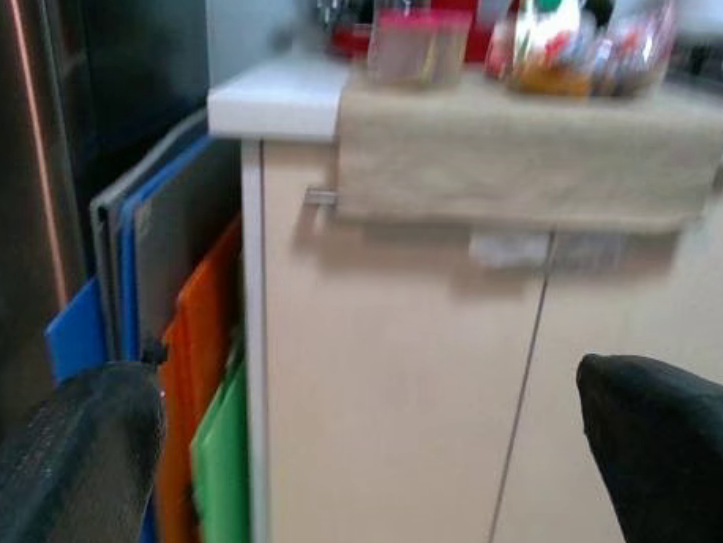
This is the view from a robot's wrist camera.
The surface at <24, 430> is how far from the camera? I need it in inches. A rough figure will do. Depth: 3 in.
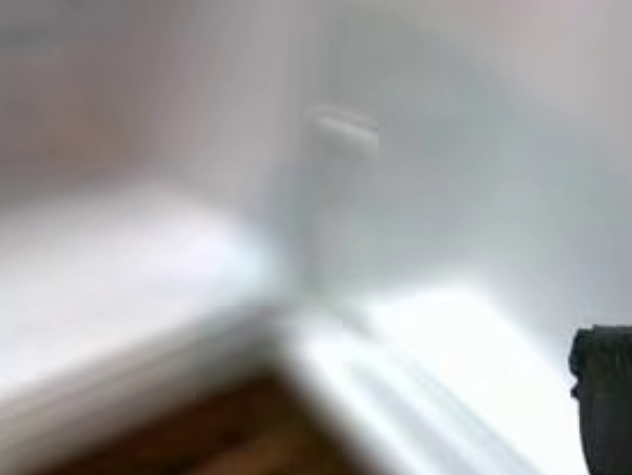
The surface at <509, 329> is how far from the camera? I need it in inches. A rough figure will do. Depth: 12 in.
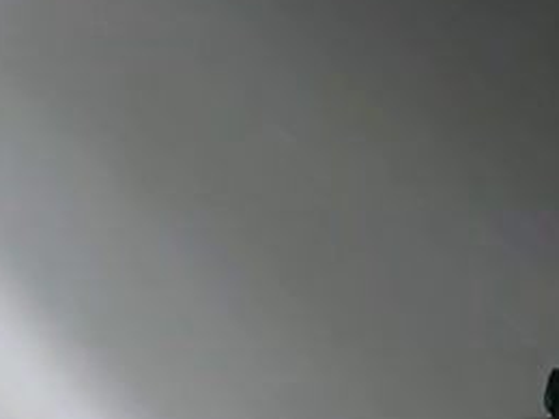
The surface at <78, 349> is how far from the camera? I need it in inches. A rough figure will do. Depth: 6 in.
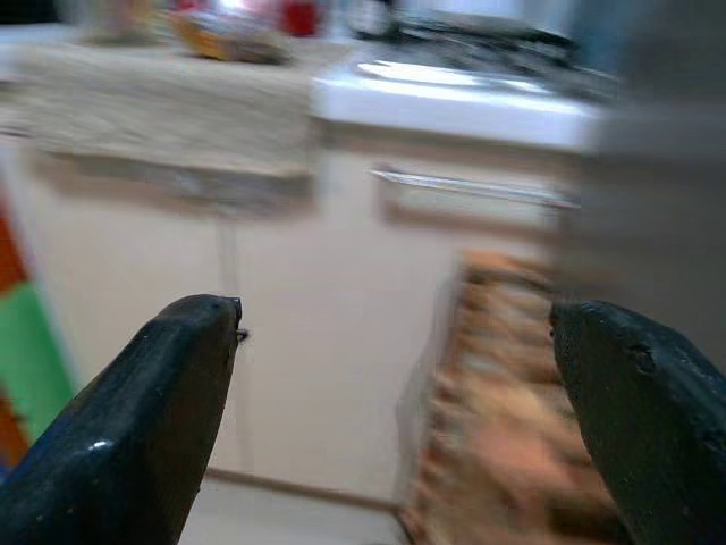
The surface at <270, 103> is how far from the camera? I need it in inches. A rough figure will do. Depth: 17 in.
